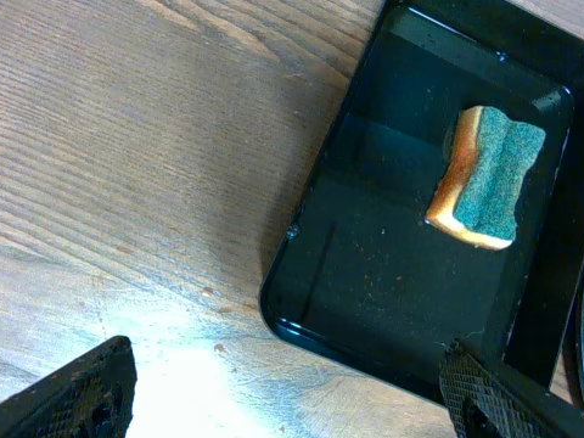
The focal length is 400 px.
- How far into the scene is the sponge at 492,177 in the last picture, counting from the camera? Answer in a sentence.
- The sponge at 492,177 in the last picture sits about 26.5 cm away.
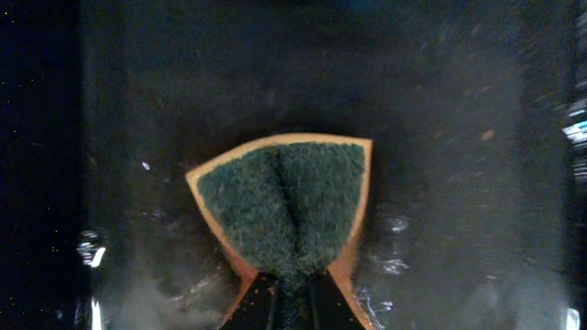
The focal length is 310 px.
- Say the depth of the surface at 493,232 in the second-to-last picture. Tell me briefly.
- Depth: 26.0 cm.
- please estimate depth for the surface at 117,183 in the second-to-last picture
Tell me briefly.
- Roughly 25.4 cm.
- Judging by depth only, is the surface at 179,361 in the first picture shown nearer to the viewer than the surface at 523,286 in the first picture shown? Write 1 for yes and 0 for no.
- 1
